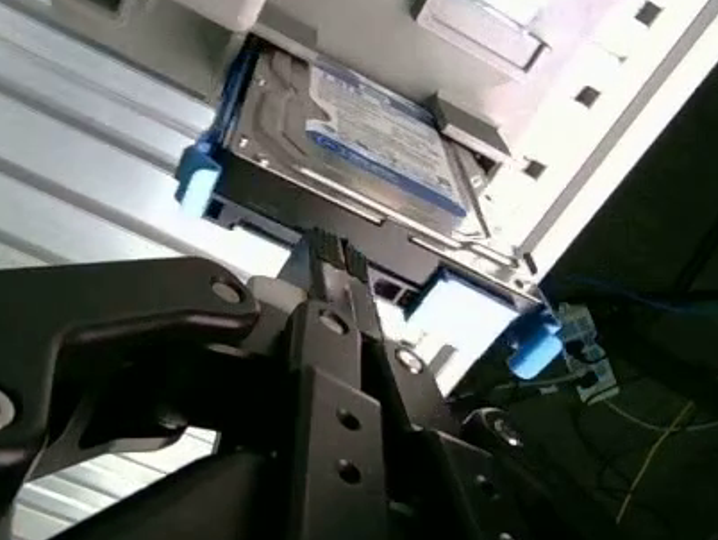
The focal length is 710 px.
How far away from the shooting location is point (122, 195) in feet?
1.166

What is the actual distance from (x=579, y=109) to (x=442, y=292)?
18.2 cm

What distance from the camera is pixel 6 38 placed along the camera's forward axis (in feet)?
1.035

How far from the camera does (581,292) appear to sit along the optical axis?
135.9 cm

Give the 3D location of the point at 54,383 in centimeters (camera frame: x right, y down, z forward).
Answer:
(-3.8, 1.4, 8.4)

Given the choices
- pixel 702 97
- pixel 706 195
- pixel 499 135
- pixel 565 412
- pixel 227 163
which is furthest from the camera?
pixel 565 412

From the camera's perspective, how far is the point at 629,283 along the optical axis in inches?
53.47

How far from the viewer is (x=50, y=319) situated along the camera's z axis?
0.276 ft

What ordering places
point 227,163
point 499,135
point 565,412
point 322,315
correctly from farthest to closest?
point 565,412 > point 499,135 > point 227,163 > point 322,315

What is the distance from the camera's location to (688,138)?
4.043ft

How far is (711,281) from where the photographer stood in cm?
134.3

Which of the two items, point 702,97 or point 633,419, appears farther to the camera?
point 633,419

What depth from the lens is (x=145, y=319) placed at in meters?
0.096

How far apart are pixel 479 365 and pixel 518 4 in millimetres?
1179

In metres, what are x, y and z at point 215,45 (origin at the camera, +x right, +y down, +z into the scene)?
(-0.064, -0.100, 0.318)

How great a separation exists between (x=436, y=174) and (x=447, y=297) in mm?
63

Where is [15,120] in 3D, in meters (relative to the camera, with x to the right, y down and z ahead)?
(-0.167, -0.073, 0.333)

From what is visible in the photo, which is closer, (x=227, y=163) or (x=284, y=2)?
(x=227, y=163)

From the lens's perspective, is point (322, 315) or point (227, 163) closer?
point (322, 315)

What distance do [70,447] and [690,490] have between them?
5.761ft

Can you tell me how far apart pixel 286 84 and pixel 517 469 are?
17.6 cm

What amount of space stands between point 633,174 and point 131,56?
109.6cm

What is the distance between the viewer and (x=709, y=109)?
1.212 metres
